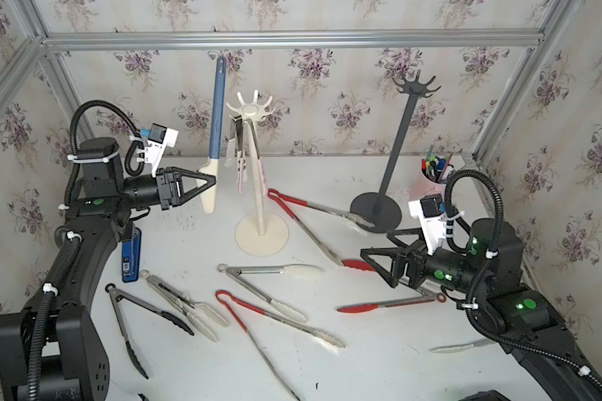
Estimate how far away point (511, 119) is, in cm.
113.7
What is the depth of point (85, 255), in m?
0.522
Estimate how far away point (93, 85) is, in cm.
108.3
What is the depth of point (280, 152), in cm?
126.6
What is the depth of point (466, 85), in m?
1.106
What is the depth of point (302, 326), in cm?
88.8
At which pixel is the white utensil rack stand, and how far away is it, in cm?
(260, 237), 104.4 cm
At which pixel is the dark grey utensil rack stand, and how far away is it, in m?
(379, 212), 1.091 m
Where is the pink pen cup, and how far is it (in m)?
(434, 168), 1.044 m
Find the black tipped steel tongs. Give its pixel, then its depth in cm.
(118, 292), 93.2 cm
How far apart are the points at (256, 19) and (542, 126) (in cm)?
76.5
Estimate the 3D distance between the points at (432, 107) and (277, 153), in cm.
47.7
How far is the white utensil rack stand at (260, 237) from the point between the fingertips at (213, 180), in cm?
33.6
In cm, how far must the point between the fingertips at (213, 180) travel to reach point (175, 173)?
7.5
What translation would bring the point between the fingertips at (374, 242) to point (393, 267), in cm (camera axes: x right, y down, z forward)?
1.1, 3.0, -8.1
